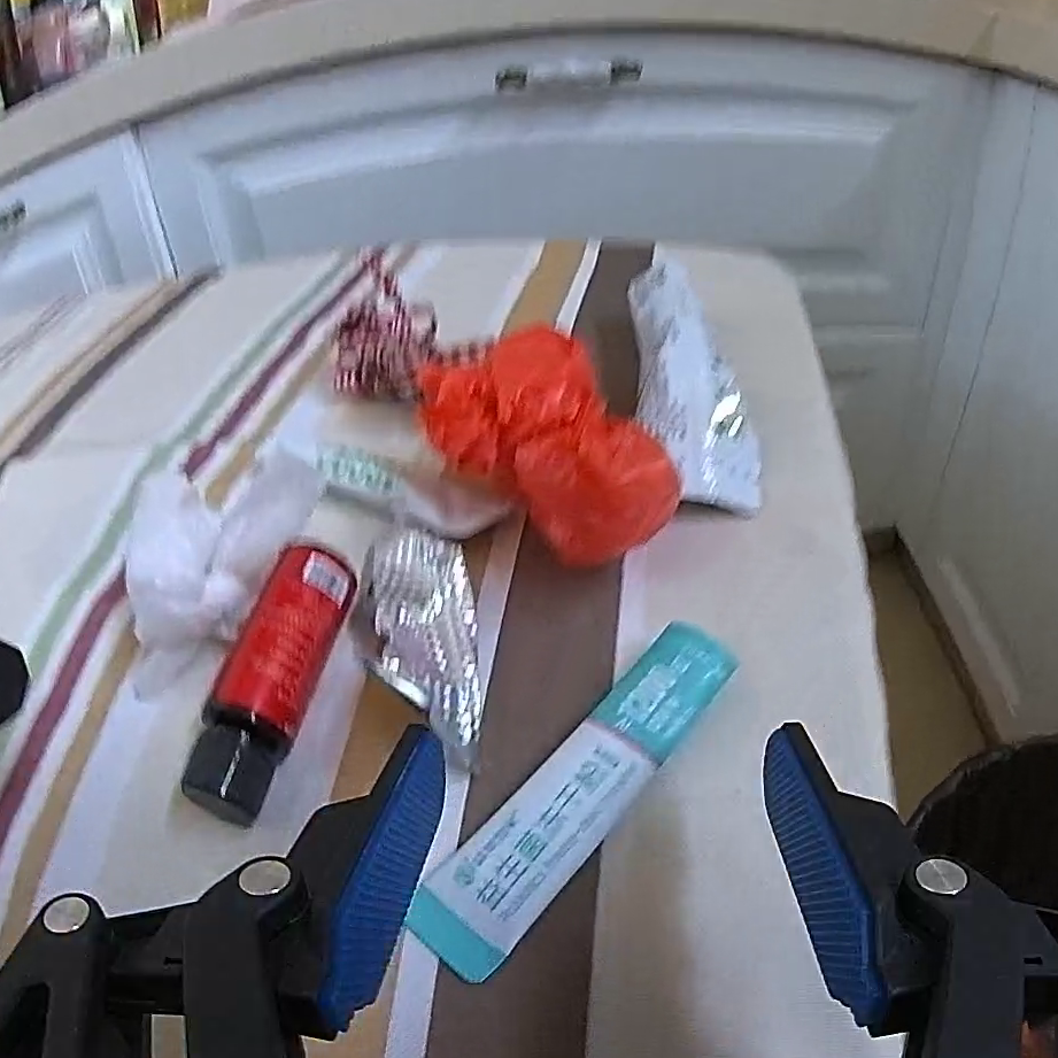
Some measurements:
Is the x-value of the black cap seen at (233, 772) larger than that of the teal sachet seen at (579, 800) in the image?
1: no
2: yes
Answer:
1: no
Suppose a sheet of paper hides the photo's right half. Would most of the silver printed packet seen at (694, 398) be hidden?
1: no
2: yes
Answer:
2: yes
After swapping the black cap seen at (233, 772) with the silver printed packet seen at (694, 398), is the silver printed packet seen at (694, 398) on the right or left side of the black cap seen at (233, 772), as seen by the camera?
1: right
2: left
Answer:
2: left
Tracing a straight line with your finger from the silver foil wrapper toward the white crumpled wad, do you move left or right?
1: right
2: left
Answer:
2: left
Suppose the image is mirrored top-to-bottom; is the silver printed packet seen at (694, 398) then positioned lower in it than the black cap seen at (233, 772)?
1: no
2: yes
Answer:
2: yes
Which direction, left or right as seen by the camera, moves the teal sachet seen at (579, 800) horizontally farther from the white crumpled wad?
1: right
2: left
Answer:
1: right
